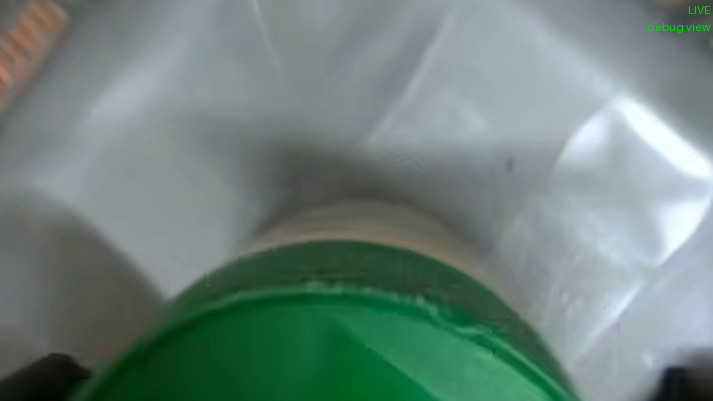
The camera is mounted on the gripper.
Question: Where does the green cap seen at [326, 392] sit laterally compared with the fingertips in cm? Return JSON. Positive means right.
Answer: {"right_cm": -0.3}

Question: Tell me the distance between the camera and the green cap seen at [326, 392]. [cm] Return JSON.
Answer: {"result_cm": 6.3}

